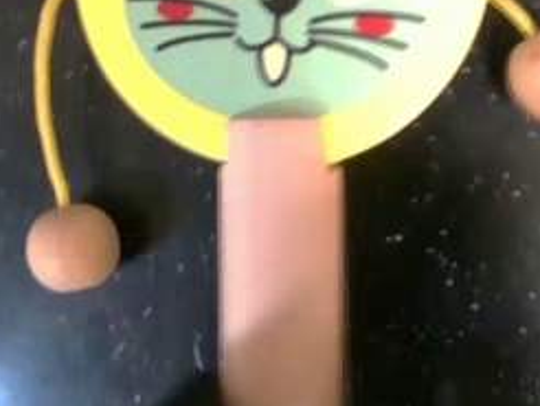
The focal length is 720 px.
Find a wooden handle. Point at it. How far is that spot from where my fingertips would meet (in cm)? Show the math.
Where the fingertips would meet: at (332, 386), depth ≈ 9.9 cm
Wooden handle: at (282, 187), depth ≈ 8.0 cm
Forward = object depth − fingertip depth = 8.0 − 9.9 = -1.9 cm
Right of the fingertips ≈ -0.6 cm
Down from the fingertips ≈ -2.8 cm
Straight-line distance = √(forward² + right² + down²) = √((-1.9)² + (-0.6)² + (-2.8)²) = 3.4 cm
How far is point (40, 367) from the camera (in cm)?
10.4
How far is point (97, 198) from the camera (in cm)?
10.0
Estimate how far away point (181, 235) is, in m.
0.10
